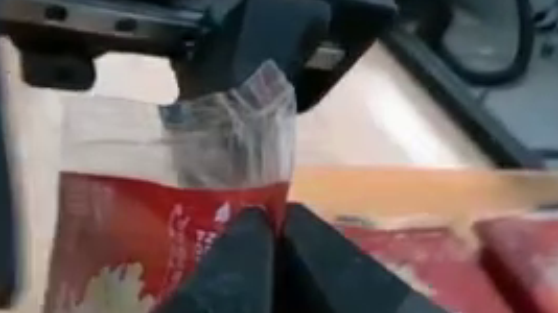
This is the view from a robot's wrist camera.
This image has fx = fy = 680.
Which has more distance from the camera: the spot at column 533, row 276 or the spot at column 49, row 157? the spot at column 49, row 157
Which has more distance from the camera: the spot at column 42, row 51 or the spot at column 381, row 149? the spot at column 381, row 149
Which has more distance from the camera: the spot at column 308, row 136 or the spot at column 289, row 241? the spot at column 308, row 136
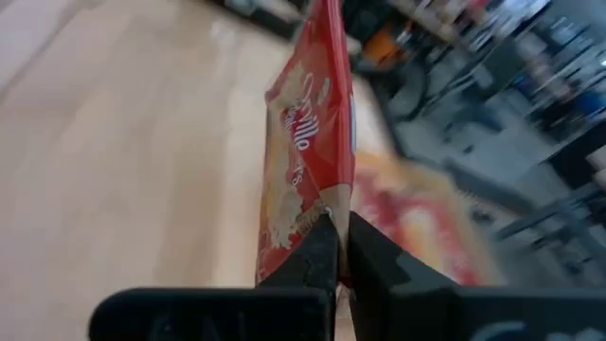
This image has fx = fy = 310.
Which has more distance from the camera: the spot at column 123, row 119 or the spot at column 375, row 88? the spot at column 375, row 88
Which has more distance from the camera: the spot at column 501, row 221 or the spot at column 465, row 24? the spot at column 465, row 24
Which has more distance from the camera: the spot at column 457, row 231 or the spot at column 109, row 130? the spot at column 457, row 231
